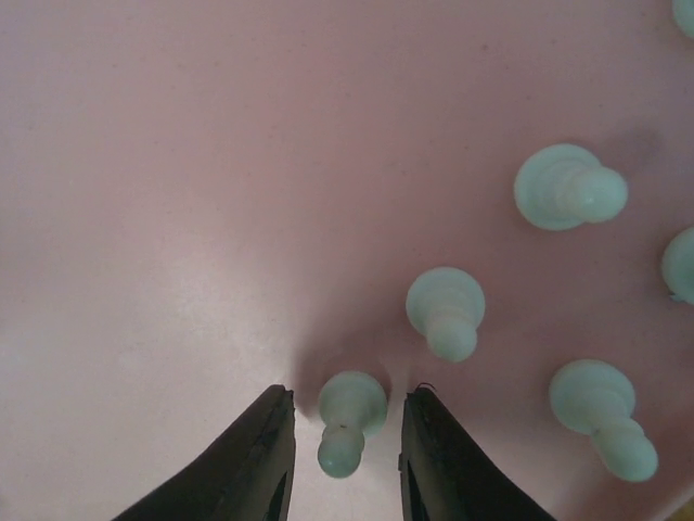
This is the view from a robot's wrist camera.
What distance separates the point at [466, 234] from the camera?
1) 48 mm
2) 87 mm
2

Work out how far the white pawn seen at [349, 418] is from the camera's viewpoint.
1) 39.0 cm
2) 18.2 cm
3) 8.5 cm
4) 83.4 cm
3

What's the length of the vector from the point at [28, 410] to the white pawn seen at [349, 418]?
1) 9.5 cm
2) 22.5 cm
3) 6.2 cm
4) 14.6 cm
1

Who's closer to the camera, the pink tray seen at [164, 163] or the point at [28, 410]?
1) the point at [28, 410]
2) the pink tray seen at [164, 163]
2

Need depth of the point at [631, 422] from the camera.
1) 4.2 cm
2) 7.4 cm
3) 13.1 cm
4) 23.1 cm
2

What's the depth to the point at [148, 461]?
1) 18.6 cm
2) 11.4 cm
2

